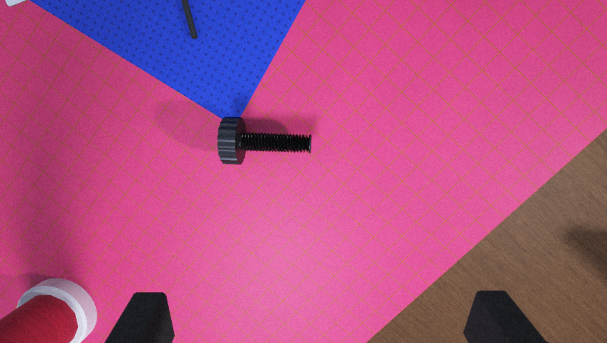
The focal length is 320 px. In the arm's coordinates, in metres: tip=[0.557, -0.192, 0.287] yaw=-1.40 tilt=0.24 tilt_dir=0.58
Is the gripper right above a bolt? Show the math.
Bolt: pixel (243, 141)
Going straight down, the gripper lands at: (324, 168)
Error right in the picture ≈ -0.081 m
Error up in the picture ≈ 0.030 m
Picture right, in the arm's axes = (cos(yaw), sin(yaw)) = (cos(-1.40), sin(-1.40)) = (0.170, -0.985)
Picture up, in the arm's axes = (-sin(yaw), cos(yaw)) = (0.985, 0.170)
Move = error right × picture right + error up × picture up = -0.081 × (0.170, -0.985) + 0.030 × (0.985, 0.170) = (0.016, 0.085) m
Target = tip + move = (0.557, -0.192) + (0.016, 0.085) = (0.573, -0.107) m
Distance to move = √(0.016² + 0.085²) = 0.086 m
Lined up (within 0.02 m)? 0.086 ≥ 0.02, so no
